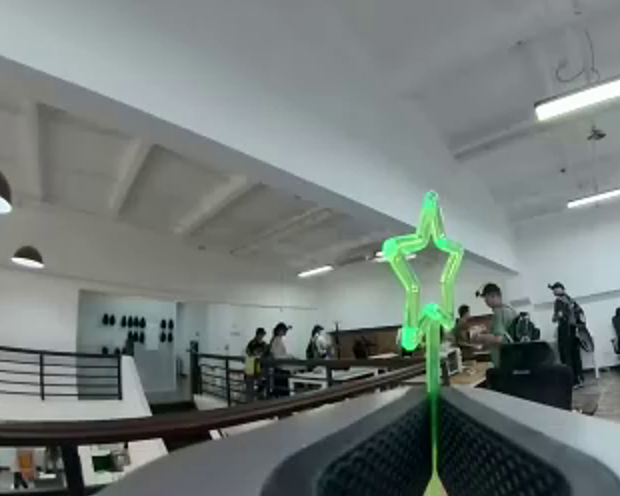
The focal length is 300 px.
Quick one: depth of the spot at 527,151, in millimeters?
Close to 2998mm.
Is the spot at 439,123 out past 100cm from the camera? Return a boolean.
True
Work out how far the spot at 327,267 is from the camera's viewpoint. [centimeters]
About 629.0cm from the camera.
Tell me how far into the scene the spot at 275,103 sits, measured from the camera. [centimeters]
I'd say 168.8cm.
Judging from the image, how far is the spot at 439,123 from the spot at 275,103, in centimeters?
I'd say 213.1cm.
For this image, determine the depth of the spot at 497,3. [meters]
It's roughly 1.594m from the lens.
